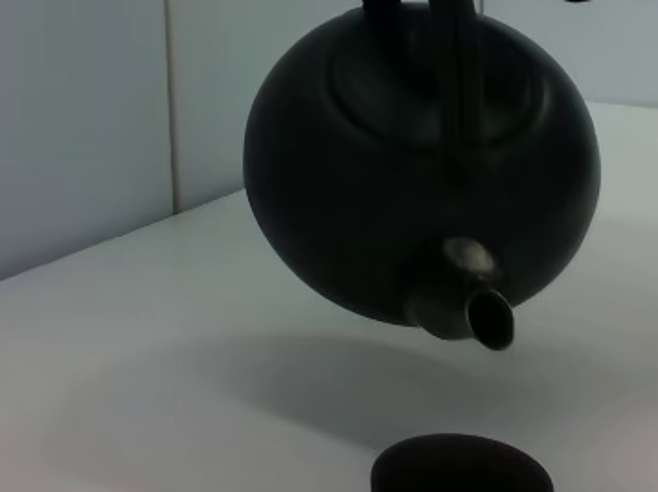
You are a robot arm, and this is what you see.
- the spout @ (x=487, y=311) est. width: 12 millimeters
- the spout @ (x=487, y=311) depth from viewpoint: 310 millimeters
